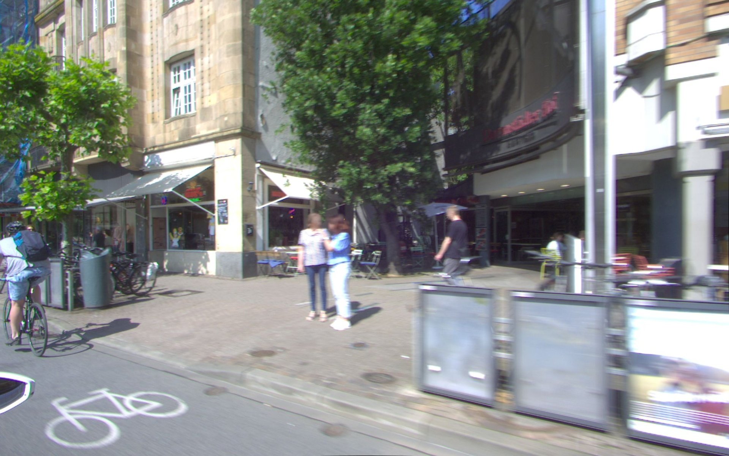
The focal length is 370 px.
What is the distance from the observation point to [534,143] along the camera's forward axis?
9.53 m

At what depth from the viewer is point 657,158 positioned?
706 cm

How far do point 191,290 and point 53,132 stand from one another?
20.6 feet

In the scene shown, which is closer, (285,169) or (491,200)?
(285,169)

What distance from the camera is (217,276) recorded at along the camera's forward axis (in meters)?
11.5

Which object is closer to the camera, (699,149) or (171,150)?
(699,149)

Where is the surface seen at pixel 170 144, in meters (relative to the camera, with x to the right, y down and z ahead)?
(-6.69, -2.98, 12.84)

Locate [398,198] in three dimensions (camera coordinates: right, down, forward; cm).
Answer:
(100, -105, 1116)

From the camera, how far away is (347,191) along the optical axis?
10.3 m

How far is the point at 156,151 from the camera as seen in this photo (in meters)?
13.5

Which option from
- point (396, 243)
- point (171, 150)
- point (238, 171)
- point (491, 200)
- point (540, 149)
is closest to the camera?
point (540, 149)

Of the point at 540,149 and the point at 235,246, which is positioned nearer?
the point at 540,149

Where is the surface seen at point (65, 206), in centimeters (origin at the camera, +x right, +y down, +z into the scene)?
(-831, -75, 1032)

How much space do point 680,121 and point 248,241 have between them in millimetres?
10334

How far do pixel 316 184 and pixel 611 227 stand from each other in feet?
27.6

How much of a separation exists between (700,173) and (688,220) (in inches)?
28.1

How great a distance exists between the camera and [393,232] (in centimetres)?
1193

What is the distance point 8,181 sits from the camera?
69.7 ft

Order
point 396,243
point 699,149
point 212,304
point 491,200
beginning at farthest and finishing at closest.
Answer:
1. point 491,200
2. point 396,243
3. point 212,304
4. point 699,149

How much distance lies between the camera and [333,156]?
11.3 metres

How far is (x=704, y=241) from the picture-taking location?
5.76 m

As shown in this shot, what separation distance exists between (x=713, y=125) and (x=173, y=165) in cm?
1396

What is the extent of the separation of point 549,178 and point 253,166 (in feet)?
28.1
